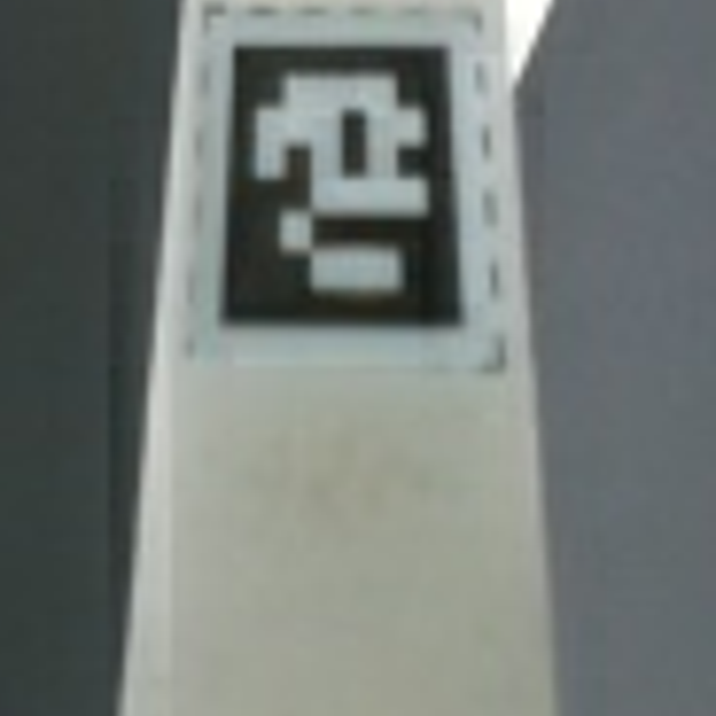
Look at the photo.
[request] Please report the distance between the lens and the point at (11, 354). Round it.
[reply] Around 26 cm.
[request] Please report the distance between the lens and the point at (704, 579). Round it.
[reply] Around 31 cm.
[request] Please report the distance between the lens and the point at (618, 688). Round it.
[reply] Around 33 cm.
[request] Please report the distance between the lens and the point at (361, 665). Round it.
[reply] Around 9 cm.
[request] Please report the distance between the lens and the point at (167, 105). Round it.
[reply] Around 24 cm.
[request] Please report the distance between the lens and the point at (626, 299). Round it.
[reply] Around 27 cm.
